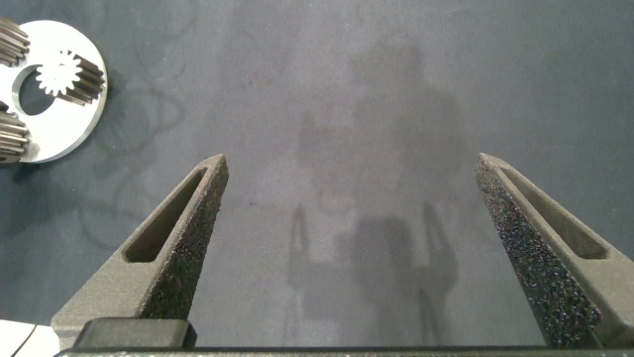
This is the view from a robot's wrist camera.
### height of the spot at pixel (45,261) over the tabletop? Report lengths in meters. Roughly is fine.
0.00 metres

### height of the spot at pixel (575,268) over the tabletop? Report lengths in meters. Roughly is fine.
0.18 metres

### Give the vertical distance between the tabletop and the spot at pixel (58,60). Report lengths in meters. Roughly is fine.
0.04 metres

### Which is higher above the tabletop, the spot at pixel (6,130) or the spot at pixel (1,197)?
The spot at pixel (6,130)

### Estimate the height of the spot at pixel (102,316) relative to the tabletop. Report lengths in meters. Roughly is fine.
0.21 metres

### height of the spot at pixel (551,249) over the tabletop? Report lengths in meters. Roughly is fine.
0.18 metres

